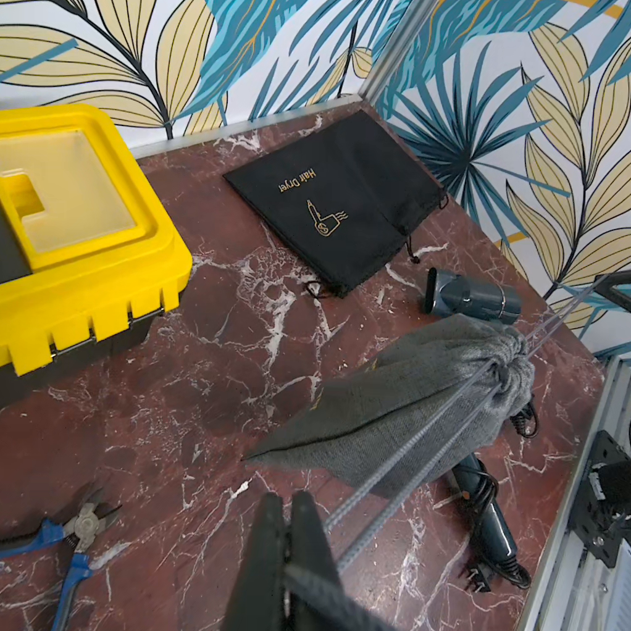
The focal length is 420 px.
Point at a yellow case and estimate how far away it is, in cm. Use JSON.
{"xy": [107, 257], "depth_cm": 28.6}
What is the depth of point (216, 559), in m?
0.378
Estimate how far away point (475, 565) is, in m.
0.473
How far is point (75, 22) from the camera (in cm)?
42.0
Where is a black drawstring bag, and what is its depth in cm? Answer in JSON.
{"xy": [342, 193], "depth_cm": 70.5}
